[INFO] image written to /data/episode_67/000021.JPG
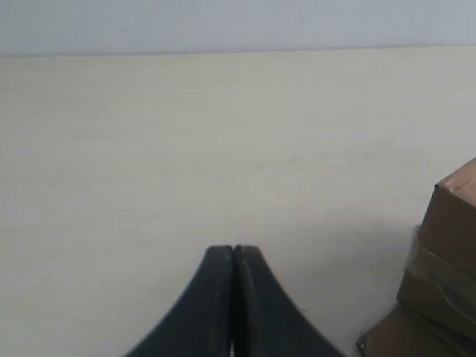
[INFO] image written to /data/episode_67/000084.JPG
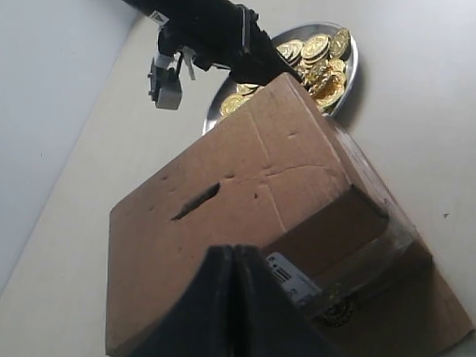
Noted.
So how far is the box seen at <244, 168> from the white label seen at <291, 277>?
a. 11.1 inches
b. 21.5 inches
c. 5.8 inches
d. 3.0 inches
d
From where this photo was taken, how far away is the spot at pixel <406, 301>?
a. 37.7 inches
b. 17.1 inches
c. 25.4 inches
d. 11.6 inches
d
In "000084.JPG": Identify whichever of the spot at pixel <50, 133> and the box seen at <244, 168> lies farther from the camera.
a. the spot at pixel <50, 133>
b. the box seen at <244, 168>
a
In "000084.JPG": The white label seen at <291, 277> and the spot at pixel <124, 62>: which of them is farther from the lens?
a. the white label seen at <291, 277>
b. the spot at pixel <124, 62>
b
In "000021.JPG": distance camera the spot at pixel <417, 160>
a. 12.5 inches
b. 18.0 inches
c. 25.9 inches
b
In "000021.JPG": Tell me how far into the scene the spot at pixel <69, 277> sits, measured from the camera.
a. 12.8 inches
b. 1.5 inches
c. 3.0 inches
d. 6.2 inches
a
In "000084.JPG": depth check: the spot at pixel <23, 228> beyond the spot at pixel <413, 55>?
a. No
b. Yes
b
